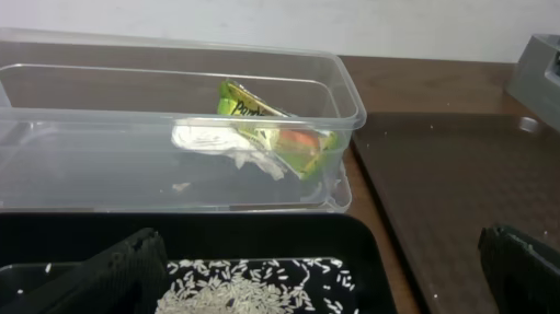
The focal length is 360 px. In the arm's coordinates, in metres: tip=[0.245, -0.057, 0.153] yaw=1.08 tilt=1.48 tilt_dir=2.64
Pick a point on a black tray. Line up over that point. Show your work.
Black tray: at (19, 242)
Spot straight below the gripper: below the image
Gap right in the image ≈ -0.178 m
Gap up in the image ≈ 0.091 m
Image right, in the arm's axes = (cos(yaw), sin(yaw)) = (cos(1.08), sin(1.08)) = (0.471, 0.882)
Image up, in the arm's axes = (-sin(yaw), cos(yaw)) = (-0.882, 0.471)
Move = gap right × image right + gap up × image up = -0.178 × (0.471, 0.882) + 0.091 × (-0.882, 0.471) = (-0.164, -0.114) m
New position = tip + move = (0.245, -0.057) + (-0.164, -0.114) = (0.081, -0.171) m
Length of the move = √((-0.164)² + (-0.114)²) = 0.200 m
Lined up already (within 0.02 m)? 0.200 ≥ 0.02, so no
